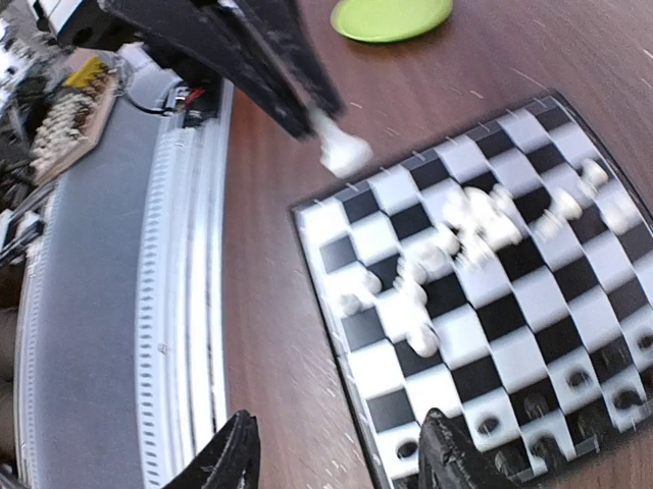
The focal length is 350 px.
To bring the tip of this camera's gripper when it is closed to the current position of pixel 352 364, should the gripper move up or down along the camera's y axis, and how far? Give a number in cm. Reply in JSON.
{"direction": "down", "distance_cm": 3.5}

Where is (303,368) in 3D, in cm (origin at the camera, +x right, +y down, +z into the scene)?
(-2.3, 10.4, 27.1)

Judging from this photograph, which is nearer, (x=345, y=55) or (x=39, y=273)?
(x=345, y=55)

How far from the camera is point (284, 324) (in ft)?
0.954

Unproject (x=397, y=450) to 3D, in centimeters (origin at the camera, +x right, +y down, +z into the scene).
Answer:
(4.6, 14.5, 20.7)

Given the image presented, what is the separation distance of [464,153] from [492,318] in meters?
0.135

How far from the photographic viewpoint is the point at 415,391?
219 millimetres

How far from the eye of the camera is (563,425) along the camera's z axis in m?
0.171

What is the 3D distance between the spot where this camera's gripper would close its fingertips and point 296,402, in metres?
0.189

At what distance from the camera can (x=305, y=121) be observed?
102 millimetres

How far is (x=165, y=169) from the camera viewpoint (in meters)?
0.432

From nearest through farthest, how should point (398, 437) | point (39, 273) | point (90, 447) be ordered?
point (398, 437), point (90, 447), point (39, 273)

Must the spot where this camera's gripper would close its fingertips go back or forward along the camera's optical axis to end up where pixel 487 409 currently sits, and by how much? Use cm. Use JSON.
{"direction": "forward", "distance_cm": 10.4}

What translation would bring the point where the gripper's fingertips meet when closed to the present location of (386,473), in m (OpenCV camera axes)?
(0.037, 0.108, 0.111)

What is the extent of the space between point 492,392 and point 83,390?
0.481 meters

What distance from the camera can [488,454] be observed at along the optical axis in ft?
0.603

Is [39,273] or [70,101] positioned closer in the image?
[39,273]

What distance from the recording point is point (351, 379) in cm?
23.8

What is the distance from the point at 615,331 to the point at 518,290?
0.081 meters

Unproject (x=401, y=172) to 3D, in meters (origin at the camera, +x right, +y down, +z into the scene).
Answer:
(0.058, -0.058, 0.282)

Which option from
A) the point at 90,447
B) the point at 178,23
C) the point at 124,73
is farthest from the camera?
the point at 124,73

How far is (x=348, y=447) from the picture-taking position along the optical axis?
0.235 metres

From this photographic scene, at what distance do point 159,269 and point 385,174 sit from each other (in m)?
0.273

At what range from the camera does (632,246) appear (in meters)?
0.190

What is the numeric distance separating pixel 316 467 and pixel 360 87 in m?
0.373

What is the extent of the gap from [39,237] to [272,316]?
636 millimetres

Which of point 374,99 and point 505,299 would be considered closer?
point 505,299
